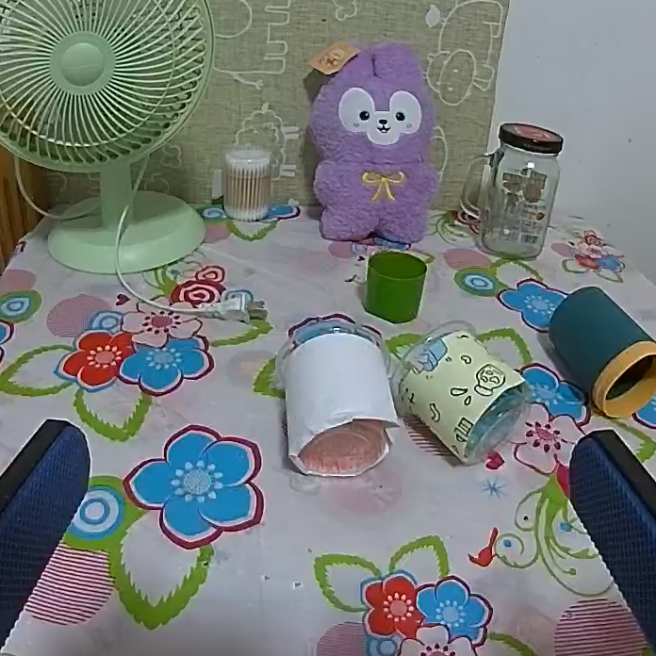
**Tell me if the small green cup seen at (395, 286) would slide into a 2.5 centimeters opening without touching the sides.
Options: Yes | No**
No

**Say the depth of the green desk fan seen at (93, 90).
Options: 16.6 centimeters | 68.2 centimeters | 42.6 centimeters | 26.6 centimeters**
42.6 centimeters

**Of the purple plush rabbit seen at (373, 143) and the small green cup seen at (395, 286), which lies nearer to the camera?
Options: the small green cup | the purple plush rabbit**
the small green cup

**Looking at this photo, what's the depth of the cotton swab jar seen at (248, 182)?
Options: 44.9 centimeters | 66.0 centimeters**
66.0 centimeters

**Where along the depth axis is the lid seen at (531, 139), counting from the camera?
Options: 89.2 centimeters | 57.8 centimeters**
57.8 centimeters

